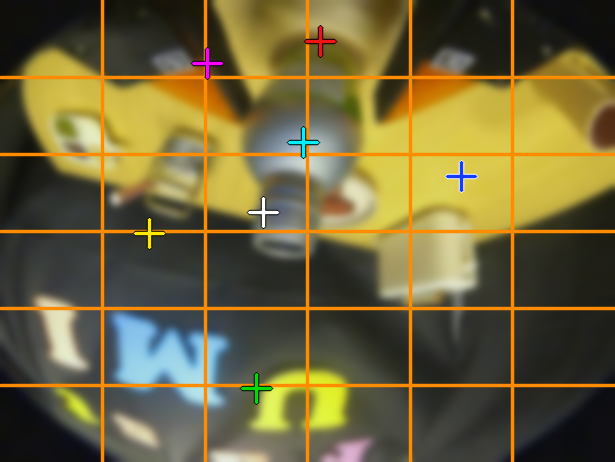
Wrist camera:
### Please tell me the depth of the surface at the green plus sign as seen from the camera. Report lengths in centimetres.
52.1 centimeters.

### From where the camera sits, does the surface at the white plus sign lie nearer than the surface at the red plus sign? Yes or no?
Yes.

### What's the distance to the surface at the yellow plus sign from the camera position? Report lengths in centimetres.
52.0 centimeters.

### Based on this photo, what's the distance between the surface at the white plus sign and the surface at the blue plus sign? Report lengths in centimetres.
37.3 centimeters.

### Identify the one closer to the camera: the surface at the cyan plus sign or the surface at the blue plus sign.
The surface at the cyan plus sign.

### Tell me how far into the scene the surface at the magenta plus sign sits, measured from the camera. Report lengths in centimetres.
6.9 centimeters.

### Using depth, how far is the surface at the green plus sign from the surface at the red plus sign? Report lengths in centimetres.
79.2 centimeters.

